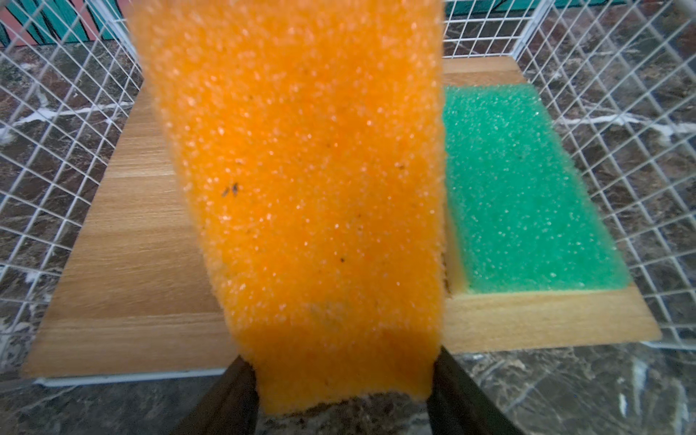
### Turned upside down by a half turn, would the image show the green sponge seen at [535, 240] in its left half?
yes

### Suppose I flip the picture like a mirror. Where does the orange foam sponge seen at [295, 91] land relative to the green sponge seen at [535, 240]: left or right?
right

### If the camera had to dodge the bottom board seen at [134, 318], which way should it dodge, left or right?
right

